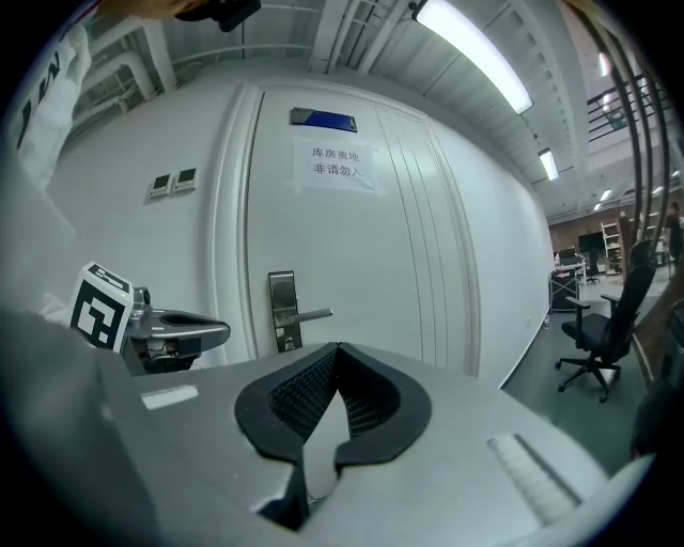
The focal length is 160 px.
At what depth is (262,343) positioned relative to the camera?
39.3 cm

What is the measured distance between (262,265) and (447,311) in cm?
70.6

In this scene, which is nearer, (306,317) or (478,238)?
(306,317)

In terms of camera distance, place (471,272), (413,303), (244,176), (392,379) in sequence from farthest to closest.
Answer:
(471,272) > (413,303) > (244,176) > (392,379)

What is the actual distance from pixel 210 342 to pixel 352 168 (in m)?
0.625

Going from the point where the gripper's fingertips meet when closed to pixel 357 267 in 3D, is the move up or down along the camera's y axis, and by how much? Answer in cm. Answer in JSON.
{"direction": "up", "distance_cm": 6.0}

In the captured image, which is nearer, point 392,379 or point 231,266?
point 392,379

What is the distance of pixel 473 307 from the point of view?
0.641 metres

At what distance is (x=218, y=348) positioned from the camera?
344 mm

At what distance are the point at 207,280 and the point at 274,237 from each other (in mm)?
220

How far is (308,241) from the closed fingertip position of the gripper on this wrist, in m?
0.388

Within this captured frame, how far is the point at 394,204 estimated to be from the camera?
567mm

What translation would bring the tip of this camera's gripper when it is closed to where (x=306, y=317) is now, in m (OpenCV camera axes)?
(-0.092, 0.080, 0.324)

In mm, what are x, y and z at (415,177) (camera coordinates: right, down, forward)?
(322, -406, 619)

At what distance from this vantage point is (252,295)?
40.0cm

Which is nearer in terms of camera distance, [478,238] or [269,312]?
[269,312]

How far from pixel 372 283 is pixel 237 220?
447 millimetres

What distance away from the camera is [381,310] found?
50.5cm

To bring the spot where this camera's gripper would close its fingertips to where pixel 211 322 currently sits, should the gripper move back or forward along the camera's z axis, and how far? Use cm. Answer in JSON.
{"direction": "forward", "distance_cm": 6.5}

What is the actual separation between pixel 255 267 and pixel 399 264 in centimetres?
45.3

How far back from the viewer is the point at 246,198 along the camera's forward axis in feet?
1.371

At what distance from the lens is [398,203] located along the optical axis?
571mm

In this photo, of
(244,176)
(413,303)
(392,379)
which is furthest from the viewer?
(413,303)

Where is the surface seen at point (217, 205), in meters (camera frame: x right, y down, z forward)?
(-0.354, -0.183, 0.375)

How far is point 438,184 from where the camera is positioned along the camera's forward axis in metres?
0.663

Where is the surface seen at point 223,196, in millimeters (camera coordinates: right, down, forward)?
(-343, -215, 384)

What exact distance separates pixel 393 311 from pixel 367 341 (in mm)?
133
